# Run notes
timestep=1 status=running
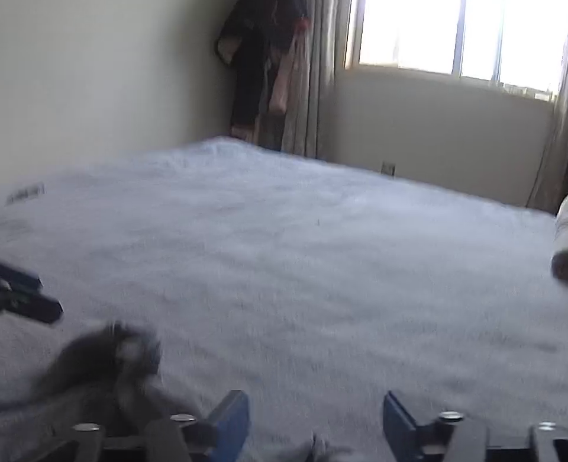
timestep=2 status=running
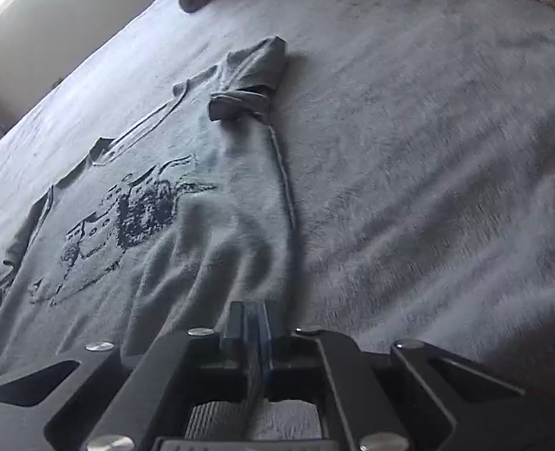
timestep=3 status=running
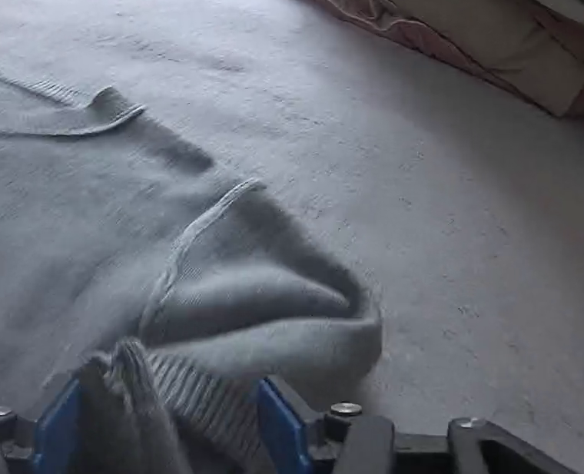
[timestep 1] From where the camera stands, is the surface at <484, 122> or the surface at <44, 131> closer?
surface at <44, 131>
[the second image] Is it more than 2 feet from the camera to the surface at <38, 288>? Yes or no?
no
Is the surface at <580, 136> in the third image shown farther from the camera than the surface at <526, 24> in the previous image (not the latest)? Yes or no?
yes
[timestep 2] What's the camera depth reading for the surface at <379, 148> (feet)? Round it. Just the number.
1
